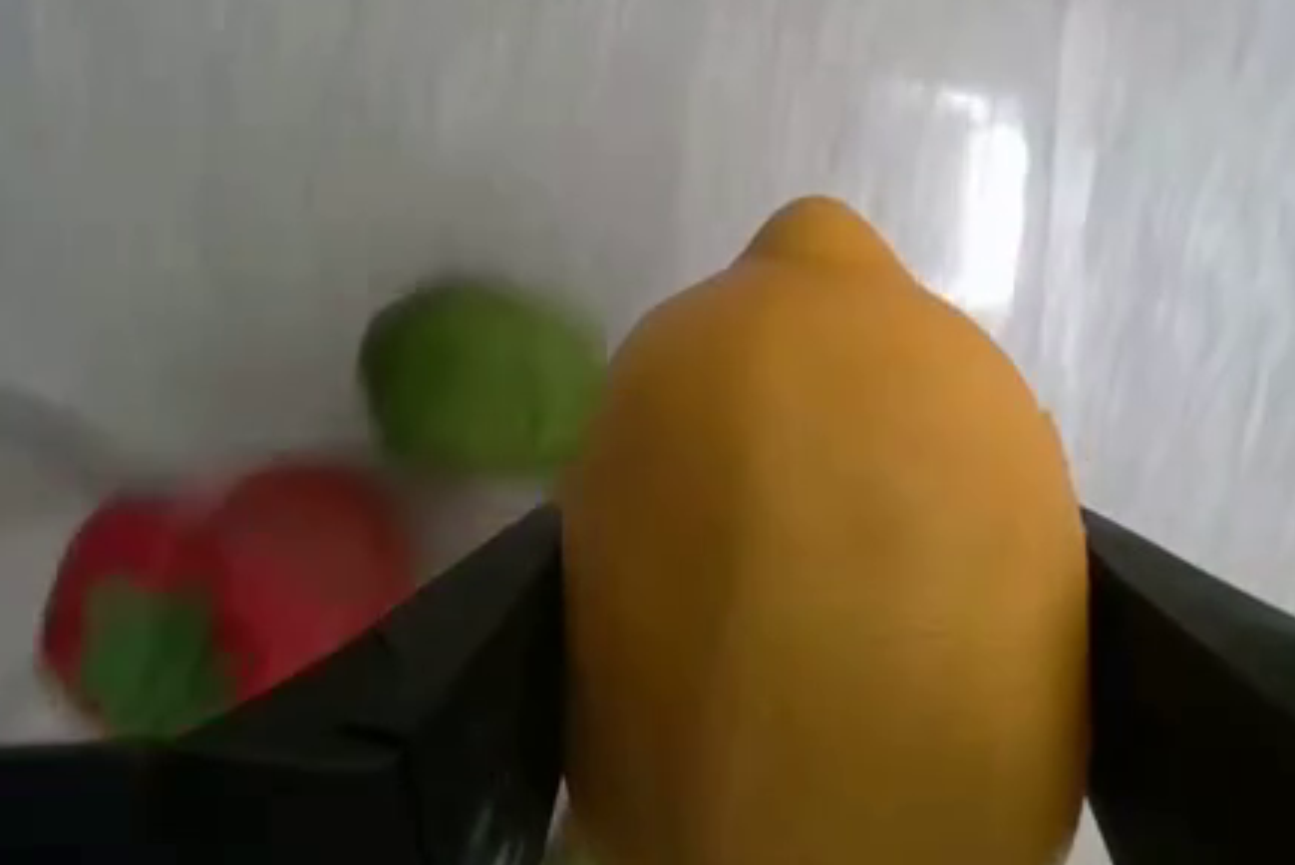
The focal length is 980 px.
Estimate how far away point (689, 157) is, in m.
0.22
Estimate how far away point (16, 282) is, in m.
0.22
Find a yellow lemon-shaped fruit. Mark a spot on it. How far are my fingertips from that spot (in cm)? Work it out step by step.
Where the fingertips would meet: pixel (814, 552), depth ≈ 10.9 cm
Yellow lemon-shaped fruit: pixel (826, 570), depth ≈ 7.3 cm
Forward = object depth − fingertip depth = 7.3 − 10.9 = -3.6 cm
Right of the fingertips ≈ -0.3 cm
Down from the fingertips ≈ -0.5 cm
Distance = √(forward² + right² + down²) = √((-3.6)² + (-0.3)² + (-0.5)²) = 3.6 cm
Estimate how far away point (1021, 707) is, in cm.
7.5
